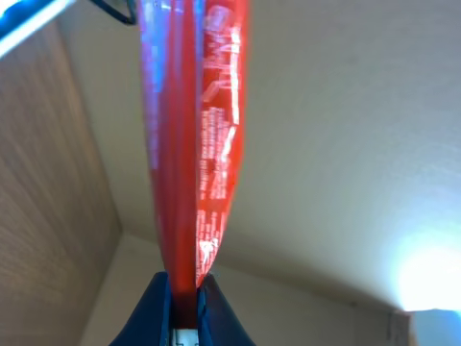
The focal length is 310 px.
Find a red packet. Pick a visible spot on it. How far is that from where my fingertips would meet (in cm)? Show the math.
Where the fingertips would meet: at (184, 286), depth ≈ 9.5 cm
Red packet: at (193, 30), depth ≈ 6.5 cm
Forward = object depth − fingertip depth = 6.5 − 9.5 = -3.0 cm
Right of the fingertips ≈ 0.2 cm
Down from the fingertips ≈ -6.4 cm
Total distance = √(forward² + right² + down²) = √((-3.0)² + 0.2² + (-6.4)²) = 7.1 cm
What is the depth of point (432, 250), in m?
0.393
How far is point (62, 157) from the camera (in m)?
0.324
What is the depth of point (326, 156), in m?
0.277
